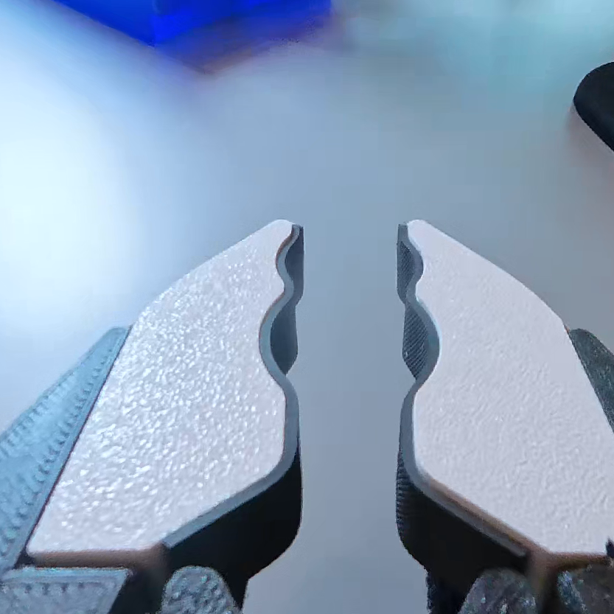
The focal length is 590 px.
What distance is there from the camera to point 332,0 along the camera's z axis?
1.464 feet

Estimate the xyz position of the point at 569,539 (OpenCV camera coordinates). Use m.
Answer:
(0.029, 0.025, 0.064)

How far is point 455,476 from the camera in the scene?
7.2 cm

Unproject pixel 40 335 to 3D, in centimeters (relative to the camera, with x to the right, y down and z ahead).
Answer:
(-9.4, 1.0, 22.2)

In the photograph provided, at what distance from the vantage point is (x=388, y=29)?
41.3 centimetres

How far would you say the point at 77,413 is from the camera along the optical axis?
0.083 m

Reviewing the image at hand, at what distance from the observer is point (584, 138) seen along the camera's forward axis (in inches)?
12.78

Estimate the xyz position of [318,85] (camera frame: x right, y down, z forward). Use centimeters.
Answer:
(0.8, -13.5, 35.4)

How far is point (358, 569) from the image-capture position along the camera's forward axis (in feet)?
0.557

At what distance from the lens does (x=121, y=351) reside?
93 millimetres

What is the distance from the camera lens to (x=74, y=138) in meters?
0.306

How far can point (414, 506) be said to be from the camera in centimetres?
7.3
